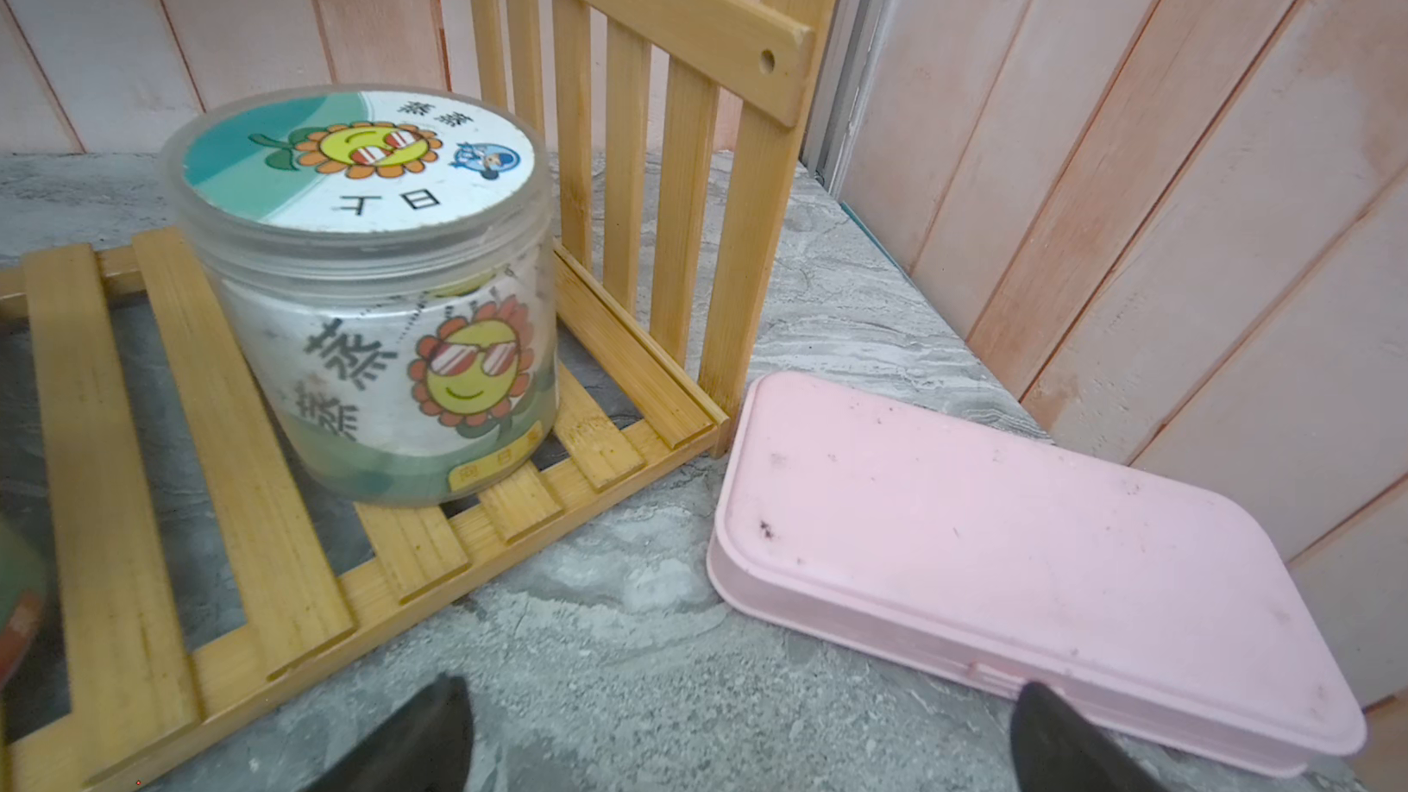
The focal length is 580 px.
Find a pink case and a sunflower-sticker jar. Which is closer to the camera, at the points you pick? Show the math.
Pink case: at (947, 545), depth ≈ 19.0 cm
Sunflower-sticker jar: at (361, 204), depth ≈ 12.9 cm
Compare the depths: 12.9 < 19.0
Closer: sunflower-sticker jar
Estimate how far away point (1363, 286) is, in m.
0.222
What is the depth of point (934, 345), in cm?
32.0
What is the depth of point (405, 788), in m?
0.079
